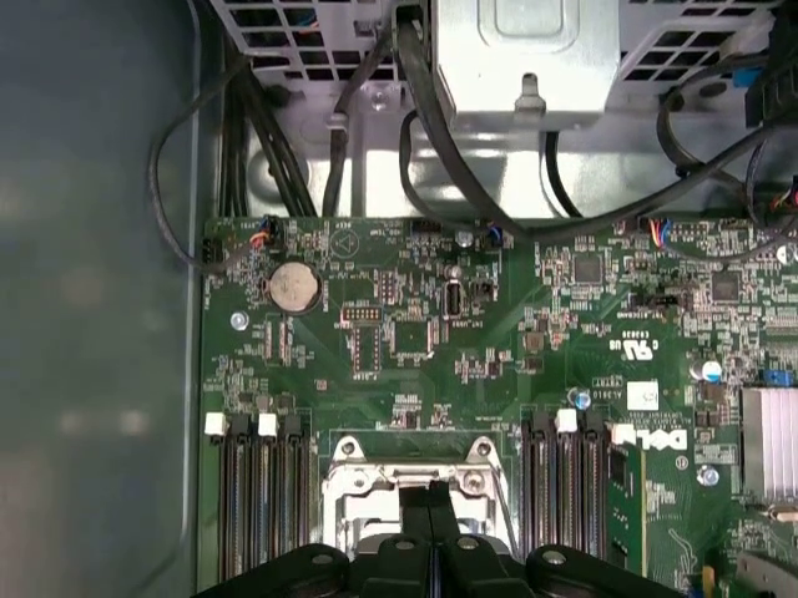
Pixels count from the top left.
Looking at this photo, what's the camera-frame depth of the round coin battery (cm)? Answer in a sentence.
The camera is 20.3 cm from the round coin battery.
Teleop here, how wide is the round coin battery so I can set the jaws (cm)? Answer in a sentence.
I'd say 2.1 cm.
